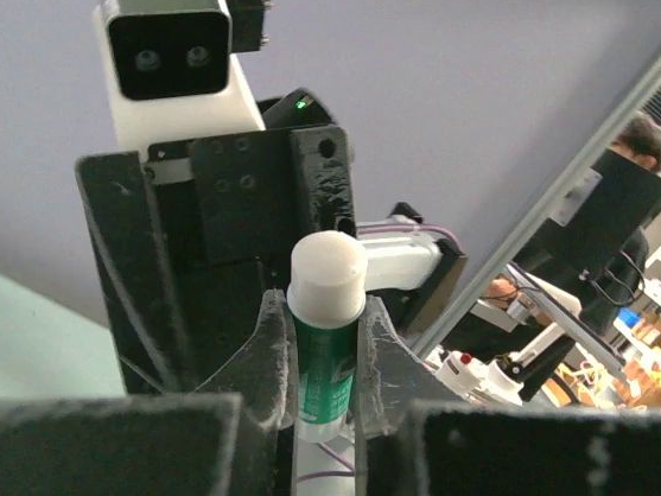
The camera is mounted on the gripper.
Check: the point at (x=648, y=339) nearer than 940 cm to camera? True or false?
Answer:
True
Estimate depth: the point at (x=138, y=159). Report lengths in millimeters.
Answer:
Approximately 180 mm
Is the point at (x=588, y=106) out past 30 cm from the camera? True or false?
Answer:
True
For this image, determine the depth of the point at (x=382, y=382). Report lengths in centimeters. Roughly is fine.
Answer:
Approximately 8 cm
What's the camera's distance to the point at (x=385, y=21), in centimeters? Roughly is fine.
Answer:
Approximately 73 cm
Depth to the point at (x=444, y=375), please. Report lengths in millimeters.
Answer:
Approximately 1117 mm
